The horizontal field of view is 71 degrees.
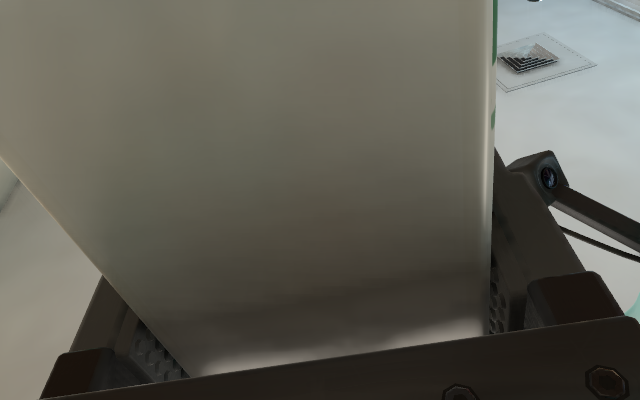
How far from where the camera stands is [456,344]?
0.064 m

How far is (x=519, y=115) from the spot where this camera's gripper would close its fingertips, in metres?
3.104

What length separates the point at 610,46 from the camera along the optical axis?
3262 millimetres

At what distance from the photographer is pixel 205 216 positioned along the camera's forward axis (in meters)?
0.067

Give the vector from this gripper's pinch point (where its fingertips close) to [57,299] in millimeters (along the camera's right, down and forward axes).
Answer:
(-1363, 514, 2216)

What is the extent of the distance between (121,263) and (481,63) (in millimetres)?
62

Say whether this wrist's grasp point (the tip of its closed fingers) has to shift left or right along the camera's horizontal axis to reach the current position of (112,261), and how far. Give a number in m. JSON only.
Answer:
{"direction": "left", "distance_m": 0.035}

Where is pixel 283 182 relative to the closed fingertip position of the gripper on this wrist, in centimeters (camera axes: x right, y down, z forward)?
(-0.6, -0.4, -6.8)

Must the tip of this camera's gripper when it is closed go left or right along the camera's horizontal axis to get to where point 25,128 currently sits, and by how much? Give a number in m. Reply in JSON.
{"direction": "left", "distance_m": 0.038}

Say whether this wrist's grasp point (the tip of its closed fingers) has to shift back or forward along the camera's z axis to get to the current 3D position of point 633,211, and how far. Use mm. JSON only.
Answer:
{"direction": "forward", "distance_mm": 2035}

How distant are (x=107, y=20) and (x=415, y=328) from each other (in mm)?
74

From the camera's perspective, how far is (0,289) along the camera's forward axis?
250.6cm

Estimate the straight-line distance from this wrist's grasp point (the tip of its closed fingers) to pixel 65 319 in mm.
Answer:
2515

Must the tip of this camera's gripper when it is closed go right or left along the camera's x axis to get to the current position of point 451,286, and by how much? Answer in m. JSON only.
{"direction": "right", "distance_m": 0.023}

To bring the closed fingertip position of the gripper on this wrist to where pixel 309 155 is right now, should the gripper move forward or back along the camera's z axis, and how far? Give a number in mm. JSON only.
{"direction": "back", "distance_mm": 71}

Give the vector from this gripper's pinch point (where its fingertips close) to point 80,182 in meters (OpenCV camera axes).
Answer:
(-0.034, -0.004, -0.068)

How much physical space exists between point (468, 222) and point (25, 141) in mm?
63

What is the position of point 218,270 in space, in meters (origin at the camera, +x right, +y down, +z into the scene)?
(-0.017, 0.012, 0.076)

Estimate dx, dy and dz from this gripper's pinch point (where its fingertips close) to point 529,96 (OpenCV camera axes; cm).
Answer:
(140.4, -69.6, 290.1)

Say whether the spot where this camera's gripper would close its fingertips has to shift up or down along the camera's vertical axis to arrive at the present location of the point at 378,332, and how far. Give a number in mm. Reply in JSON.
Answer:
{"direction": "down", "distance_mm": 24}
